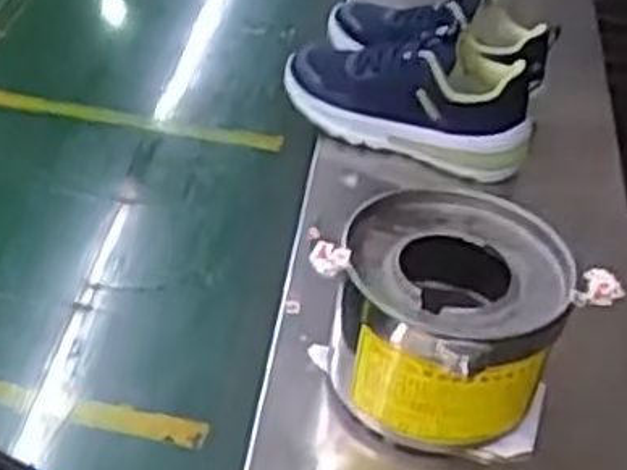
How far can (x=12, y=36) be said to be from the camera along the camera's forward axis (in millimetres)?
996

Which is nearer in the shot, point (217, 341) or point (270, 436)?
point (270, 436)

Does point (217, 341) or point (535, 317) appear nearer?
point (535, 317)

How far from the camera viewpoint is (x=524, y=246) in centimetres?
65.2

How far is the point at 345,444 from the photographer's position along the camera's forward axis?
650mm

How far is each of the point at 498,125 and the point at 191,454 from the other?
0.378 meters

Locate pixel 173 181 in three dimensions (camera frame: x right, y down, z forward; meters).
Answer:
(-0.128, -0.048, 0.881)

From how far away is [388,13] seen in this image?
0.933 meters

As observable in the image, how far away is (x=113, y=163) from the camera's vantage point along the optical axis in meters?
0.867

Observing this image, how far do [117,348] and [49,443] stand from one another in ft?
0.316

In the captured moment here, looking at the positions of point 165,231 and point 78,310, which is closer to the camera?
point 78,310

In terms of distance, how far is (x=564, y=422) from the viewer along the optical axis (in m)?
0.673

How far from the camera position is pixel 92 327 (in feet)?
2.403

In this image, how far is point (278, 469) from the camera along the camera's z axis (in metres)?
0.615

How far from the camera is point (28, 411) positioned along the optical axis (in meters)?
0.670

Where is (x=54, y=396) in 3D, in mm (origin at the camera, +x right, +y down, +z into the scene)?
(-185, 116, 680)

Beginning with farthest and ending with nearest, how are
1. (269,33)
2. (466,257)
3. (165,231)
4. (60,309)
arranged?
(269,33) → (165,231) → (60,309) → (466,257)

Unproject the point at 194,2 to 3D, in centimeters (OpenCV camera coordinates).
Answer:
(-14.9, -29.1, 120.8)

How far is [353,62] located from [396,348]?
0.371 meters

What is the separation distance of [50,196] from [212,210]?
0.144 m

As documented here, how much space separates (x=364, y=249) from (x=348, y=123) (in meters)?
0.245

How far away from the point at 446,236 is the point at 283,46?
1.428 feet

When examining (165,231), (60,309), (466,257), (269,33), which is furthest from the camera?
(269,33)
